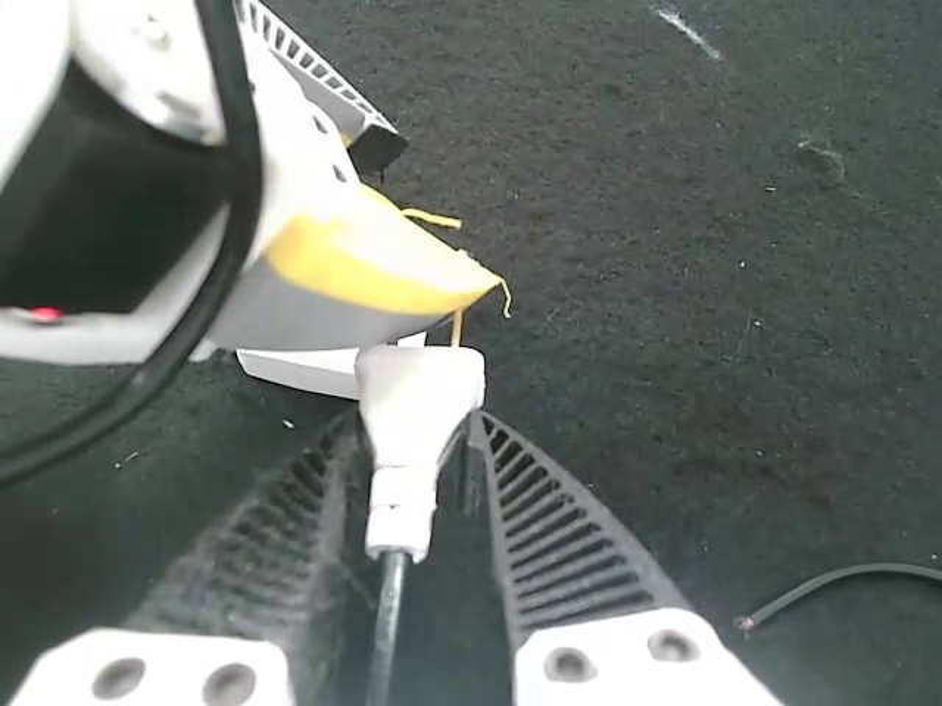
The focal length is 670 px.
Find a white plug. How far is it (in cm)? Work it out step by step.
Location: (420, 393)
Edge pixels: (420, 349), (420, 561)
Span in the image = 561 − 349 = 212 px
Actual span ≈ 3.8 cm
Depth = focal length × actual span / span in the image = 670 × 3.8 / 212 = 12.0 cm
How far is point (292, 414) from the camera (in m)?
0.188
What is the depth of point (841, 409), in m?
0.212
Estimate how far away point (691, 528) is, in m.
0.188
